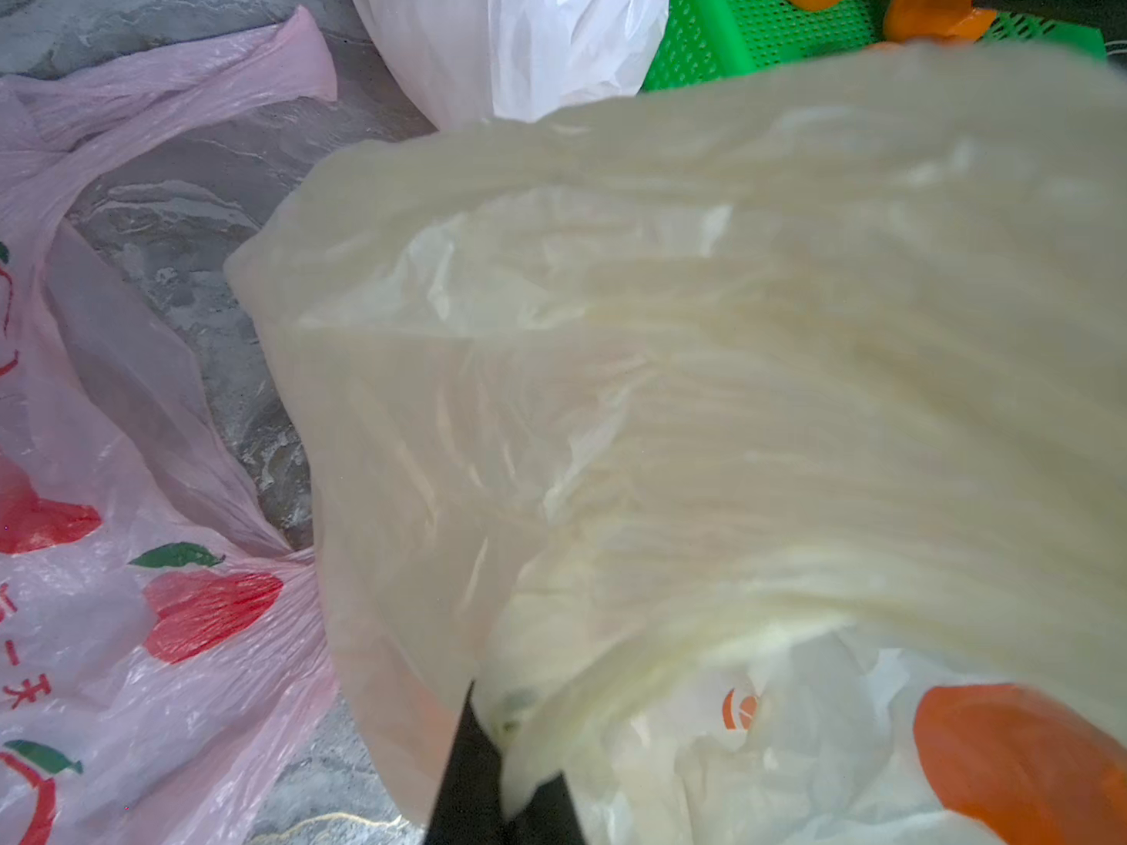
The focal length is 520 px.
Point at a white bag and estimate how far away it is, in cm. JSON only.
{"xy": [489, 51], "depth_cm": 20.7}
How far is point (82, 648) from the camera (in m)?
0.205
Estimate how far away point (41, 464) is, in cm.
21.5
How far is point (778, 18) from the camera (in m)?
0.424
